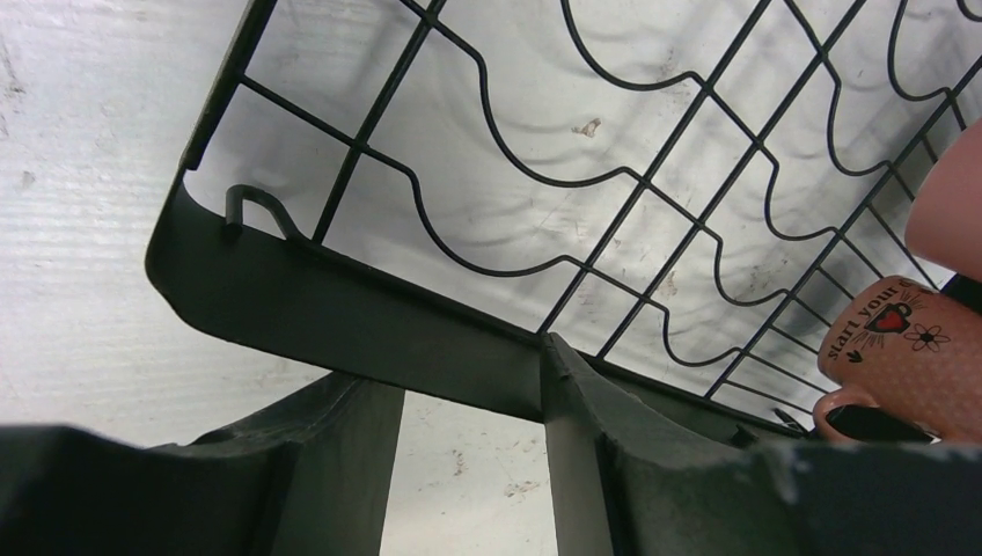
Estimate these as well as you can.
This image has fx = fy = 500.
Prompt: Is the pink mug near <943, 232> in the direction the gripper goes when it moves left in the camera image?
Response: no

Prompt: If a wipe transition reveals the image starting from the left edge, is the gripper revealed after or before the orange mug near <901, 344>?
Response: before

